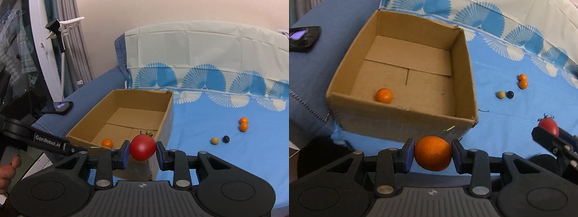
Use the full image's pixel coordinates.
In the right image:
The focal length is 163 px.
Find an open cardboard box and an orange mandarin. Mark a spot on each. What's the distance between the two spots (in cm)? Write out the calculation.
Open cardboard box: at (403, 125), depth ≈ 30.0 cm
Orange mandarin: at (433, 153), depth ≈ 12.6 cm
Offset across the image ≈ 5.6 cm
Depth offset = 30.0 − 12.6 = 17.4 cm
Total distance = √(offset across the image² + depth offset²) = √(5.6² + 17.4²) = 18.3 cm
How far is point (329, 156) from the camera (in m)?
0.26
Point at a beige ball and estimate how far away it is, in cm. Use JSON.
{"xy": [501, 95], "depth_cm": 51.6}
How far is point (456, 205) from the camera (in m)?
0.05
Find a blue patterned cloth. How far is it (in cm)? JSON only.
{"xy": [515, 127], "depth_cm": 47.0}
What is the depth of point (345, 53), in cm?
34.8
